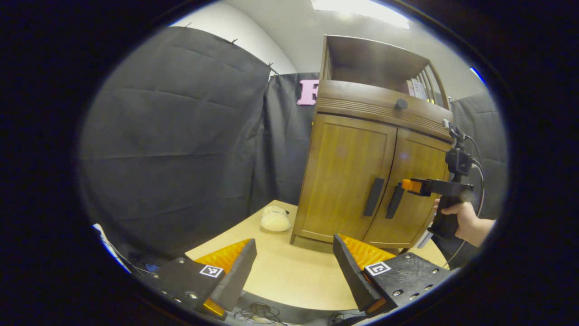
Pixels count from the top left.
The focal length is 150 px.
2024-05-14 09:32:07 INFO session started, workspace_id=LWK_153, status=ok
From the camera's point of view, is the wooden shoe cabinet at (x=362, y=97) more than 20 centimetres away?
Yep.

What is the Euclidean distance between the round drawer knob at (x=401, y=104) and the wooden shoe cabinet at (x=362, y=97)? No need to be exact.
13 centimetres.

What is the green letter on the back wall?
The letter is pink, not green.

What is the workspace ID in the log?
LWK_153

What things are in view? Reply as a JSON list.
["wooden cabinet", "black curtains", "pale table", "cream-coloured object", "pink letter", "gripper jaws", "hand", "hand-held gripper"]

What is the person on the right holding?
It is a black hand-held gripper with an orange part.

